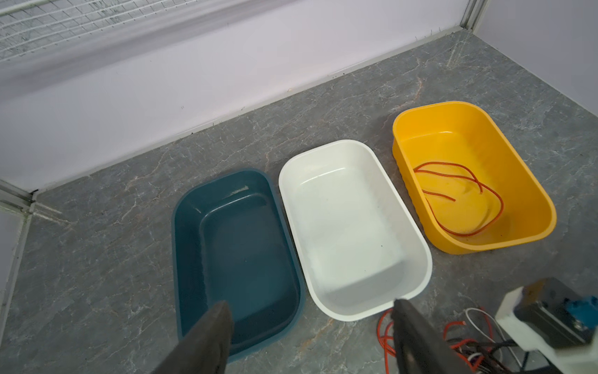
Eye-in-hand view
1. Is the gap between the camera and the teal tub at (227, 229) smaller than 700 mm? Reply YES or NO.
YES
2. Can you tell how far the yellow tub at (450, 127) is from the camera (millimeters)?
approx. 445 mm
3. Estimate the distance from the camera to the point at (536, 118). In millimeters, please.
approx. 452 mm
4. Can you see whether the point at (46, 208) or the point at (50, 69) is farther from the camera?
the point at (46, 208)
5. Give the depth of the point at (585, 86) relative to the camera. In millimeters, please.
approx. 478 mm
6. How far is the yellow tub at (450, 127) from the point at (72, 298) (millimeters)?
approx. 726 mm
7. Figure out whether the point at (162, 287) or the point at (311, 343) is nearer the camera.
the point at (311, 343)
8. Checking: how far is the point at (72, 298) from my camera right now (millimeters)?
approx. 412 mm
